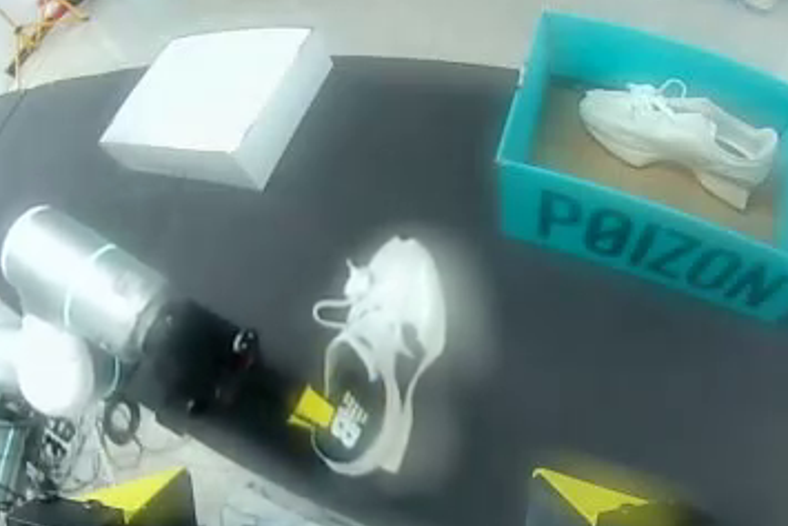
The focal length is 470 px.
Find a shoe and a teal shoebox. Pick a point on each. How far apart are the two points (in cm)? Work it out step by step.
Shoe: at (389, 322), depth: about 52.1 cm
Teal shoebox: at (644, 223), depth: about 41.9 cm
Gap in the image plane: about 28.3 cm
Depth gap = 52.1 - 41.9 = 10.2 cm
Straight-line distance = sqrt(gap in the image plane^2 + depth gap^2) = sqrt(28.3^2 + 10.2^2) = 30.1 cm
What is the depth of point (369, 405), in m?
0.502
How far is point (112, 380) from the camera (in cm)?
46.2
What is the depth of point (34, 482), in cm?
158.8
